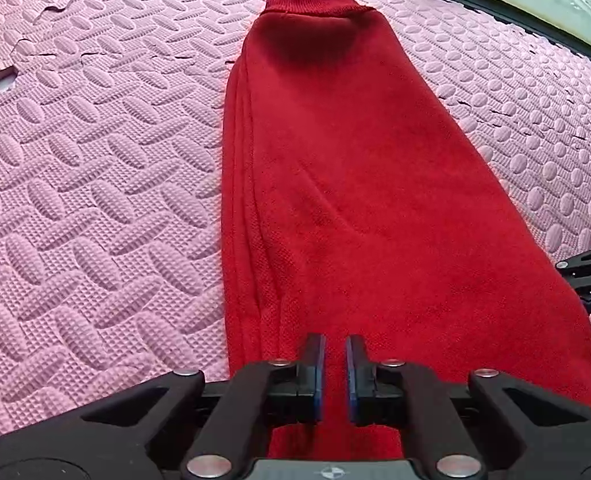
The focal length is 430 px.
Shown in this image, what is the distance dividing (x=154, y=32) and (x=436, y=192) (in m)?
0.249

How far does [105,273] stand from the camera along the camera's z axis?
0.583 ft

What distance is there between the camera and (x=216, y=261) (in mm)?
195

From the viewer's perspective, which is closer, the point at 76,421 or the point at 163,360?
the point at 76,421

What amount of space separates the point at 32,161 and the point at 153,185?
7.6cm

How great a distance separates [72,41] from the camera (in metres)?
0.273

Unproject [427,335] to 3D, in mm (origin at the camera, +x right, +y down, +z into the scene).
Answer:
(53, 39, 164)

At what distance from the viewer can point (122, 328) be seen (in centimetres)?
16.6

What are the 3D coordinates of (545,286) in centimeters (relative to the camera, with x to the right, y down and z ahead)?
(10.7, 2.0, 16.1)

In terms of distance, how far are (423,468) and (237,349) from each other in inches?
4.59

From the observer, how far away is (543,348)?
14.6cm

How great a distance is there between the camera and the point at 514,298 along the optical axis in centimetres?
16.1

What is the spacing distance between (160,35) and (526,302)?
30.7 centimetres

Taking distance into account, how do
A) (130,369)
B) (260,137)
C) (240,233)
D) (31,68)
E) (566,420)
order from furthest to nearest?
(31,68)
(260,137)
(240,233)
(130,369)
(566,420)

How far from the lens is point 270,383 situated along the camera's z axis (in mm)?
96

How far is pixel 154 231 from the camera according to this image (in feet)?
0.646

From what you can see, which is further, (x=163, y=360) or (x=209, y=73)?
(x=209, y=73)

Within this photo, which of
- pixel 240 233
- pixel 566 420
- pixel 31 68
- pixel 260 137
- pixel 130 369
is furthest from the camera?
pixel 31 68

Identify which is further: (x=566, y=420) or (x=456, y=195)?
(x=456, y=195)

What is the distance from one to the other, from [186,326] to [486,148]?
0.254 m

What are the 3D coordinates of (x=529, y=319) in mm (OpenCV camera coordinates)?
(95, 33, 154)

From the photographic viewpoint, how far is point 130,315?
6.72 inches

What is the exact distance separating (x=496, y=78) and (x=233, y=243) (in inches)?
13.62
